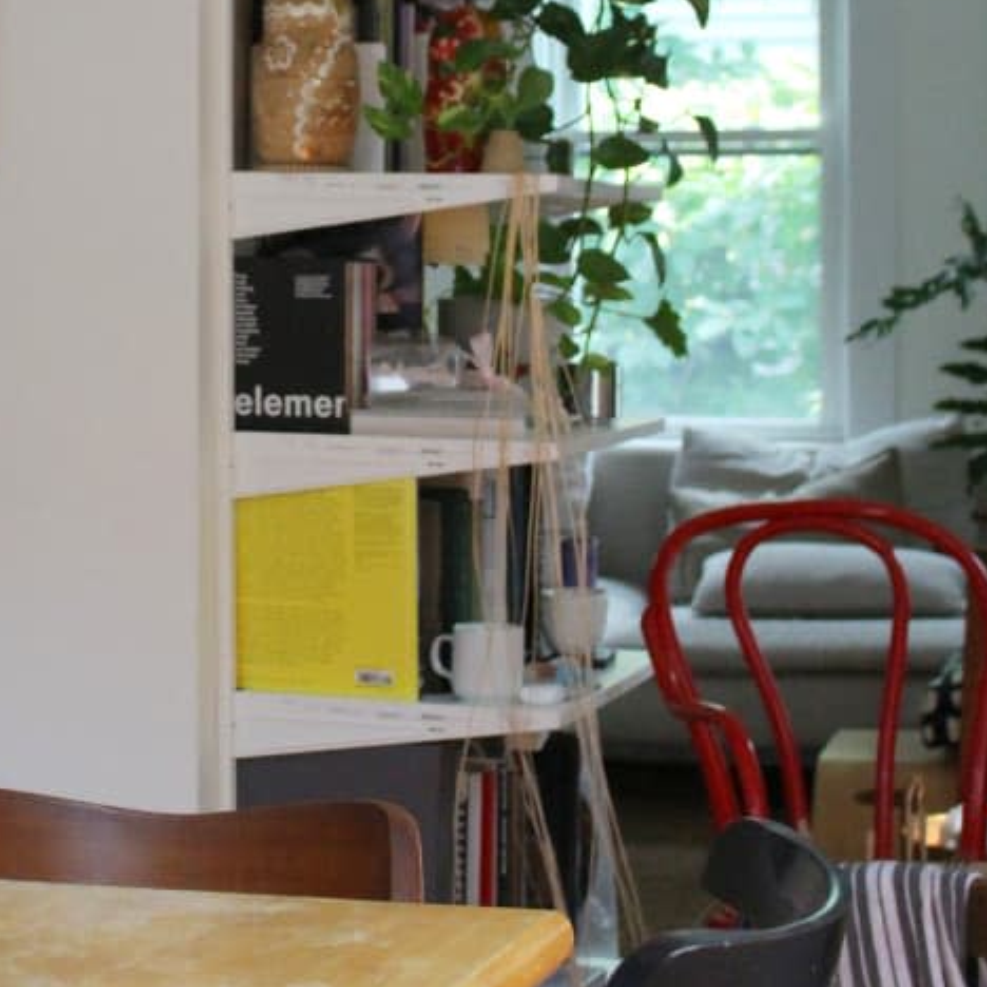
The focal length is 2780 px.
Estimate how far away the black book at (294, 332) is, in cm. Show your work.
Opposite edges: (303, 255), (303, 434)
Physical size ≈ 24.5 cm
Size in pixels = 434 − 255 = 179 px
Depth = focal length × physical size ÷ size in pixels = 2780 × 24.5 ÷ 179 = 380.5 cm
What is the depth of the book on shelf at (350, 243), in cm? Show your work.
Opposite edges: (257, 251), (422, 251)
Physical size ≈ 23.6 cm
Size in pixels = 422 − 257 = 165 px
Depth = focal length × physical size ÷ size in pixels = 2780 × 23.6 ÷ 165 = 397.6 cm
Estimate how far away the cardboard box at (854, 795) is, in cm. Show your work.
Opposite edges: (812, 794), (955, 794)
Physical size ≈ 25.0 cm
Size in pixels = 955 − 812 = 143 px
Depth = focal length × physical size ÷ size in pixels = 2780 × 25.0 ÷ 143 = 486.0 cm
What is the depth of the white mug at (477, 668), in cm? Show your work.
Opposite edges: (428, 662), (526, 662)
Physical size ≈ 13.1 cm
Size in pixels = 526 − 428 = 98 px
Depth = focal length × physical size ÷ size in pixels = 2780 × 13.1 ÷ 98 = 371.6 cm
